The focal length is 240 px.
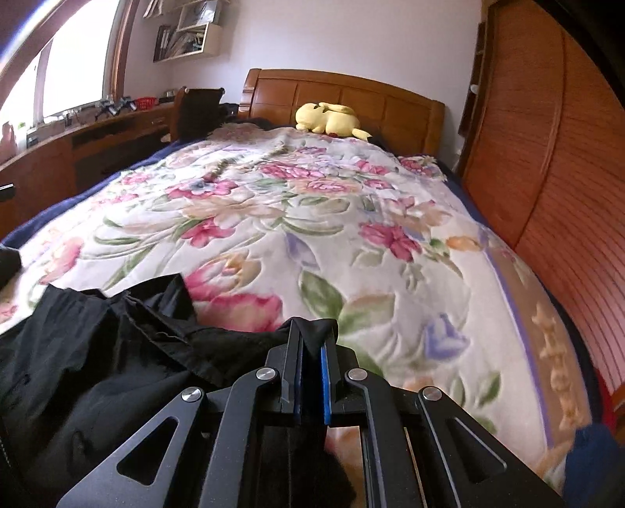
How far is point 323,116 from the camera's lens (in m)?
1.312

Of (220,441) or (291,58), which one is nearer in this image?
(220,441)

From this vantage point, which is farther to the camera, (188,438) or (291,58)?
(291,58)

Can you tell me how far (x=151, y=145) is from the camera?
127.9cm

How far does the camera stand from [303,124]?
1326mm

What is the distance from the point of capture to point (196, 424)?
52 millimetres

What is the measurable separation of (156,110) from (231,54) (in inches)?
29.14

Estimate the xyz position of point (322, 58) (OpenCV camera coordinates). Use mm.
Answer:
(79, -1392, 1281)

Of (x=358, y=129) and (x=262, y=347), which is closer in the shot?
(x=262, y=347)

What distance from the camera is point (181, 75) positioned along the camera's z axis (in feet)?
4.769

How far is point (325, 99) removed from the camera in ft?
4.641

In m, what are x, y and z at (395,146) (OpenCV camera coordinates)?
(0.571, -0.763, 1.472)

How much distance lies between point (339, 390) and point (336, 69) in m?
1.831

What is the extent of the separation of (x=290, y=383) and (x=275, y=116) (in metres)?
1.786

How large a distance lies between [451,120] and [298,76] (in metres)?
1.118

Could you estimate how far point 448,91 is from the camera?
3.969 ft

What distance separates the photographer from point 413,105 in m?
1.332
